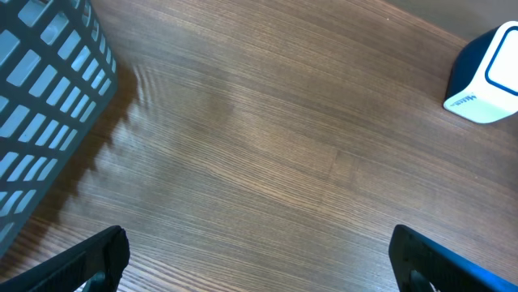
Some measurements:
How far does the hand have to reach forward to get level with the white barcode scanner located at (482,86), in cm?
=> 30.1 centimeters
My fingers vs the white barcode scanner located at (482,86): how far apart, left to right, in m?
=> Right 0.319 meters
